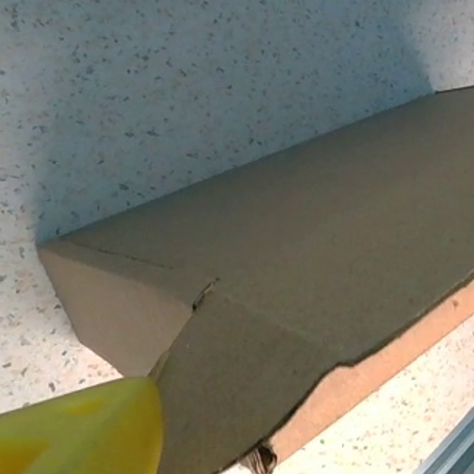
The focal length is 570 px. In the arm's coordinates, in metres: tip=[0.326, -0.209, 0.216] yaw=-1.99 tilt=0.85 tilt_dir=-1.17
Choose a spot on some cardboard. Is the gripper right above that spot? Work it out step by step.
Cardboard: pixel (284, 270)
Going straight down, the gripper lands at: (147, 349)
Error right in the picture ≈ 0.013 m
Error up in the picture ≈ 0.023 m
Picture right, in the arm's axes = (cos(yaw), sin(yaw)) = (cos(-1.99), sin(-1.99)) = (-0.407, -0.913)
Picture up, in the arm's axes = (-sin(yaw), cos(yaw)) = (0.913, -0.407)
Move = error right * picture right + error up * picture up = 0.013 * (-0.407, -0.913) + 0.023 * (0.913, -0.407) = (0.016, -0.021) m
New position = tip + move = (0.326, -0.209) + (0.016, -0.021) = (0.342, -0.230) m
Distance to move = sqrt(0.016^2 + (-0.021)^2) = 0.026 m
Lined up (within 0.02 m)? 0.026 >= 0.02, so no
